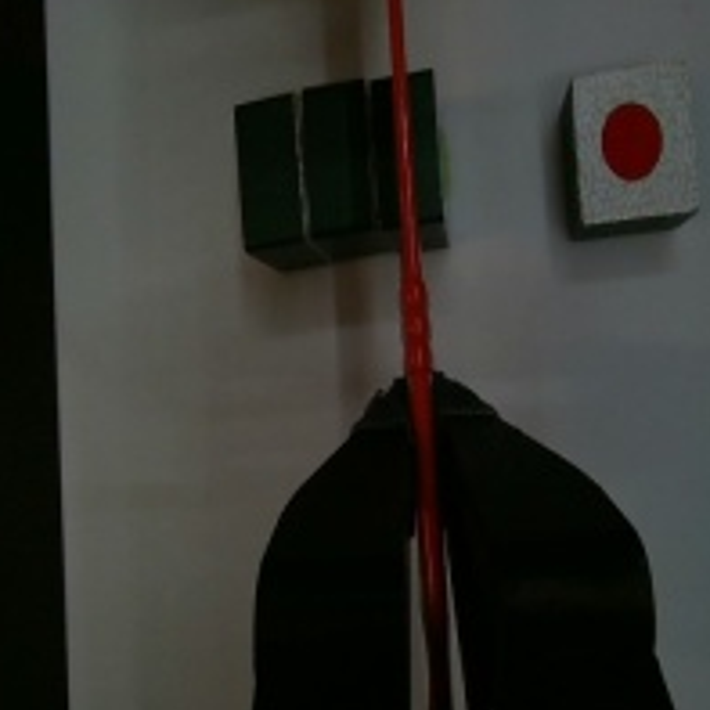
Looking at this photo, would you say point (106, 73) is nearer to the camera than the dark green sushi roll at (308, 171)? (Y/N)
N

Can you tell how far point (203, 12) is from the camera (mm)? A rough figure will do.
221 millimeters

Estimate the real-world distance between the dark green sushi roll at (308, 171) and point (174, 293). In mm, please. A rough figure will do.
76 millimeters

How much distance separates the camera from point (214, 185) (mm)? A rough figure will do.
218 millimeters

